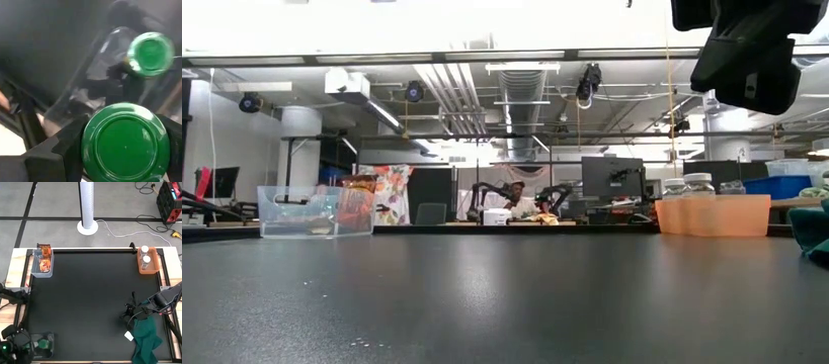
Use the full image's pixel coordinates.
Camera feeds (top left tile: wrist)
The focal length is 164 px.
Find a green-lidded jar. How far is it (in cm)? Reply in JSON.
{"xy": [124, 141], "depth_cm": 8.2}
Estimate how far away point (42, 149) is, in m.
0.061
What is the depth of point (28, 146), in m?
0.196
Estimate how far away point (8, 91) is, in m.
0.267
